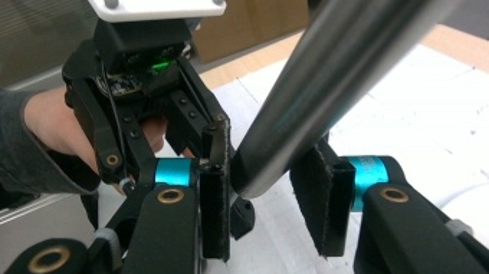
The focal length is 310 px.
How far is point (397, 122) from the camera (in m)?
0.36
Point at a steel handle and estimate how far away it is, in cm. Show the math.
Location: (327, 83)
Endpoints: (311, 25), (371, 87)
Size in the image = √((371 − 311)² + (87 − 25)²) = 86 px
Actual size ≈ 1.7 cm
Distance from the camera = focal length × actual size / size in the image = 310 × 1.7 / 86 = 6.1 cm
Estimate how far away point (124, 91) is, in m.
0.17
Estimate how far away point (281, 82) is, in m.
0.07
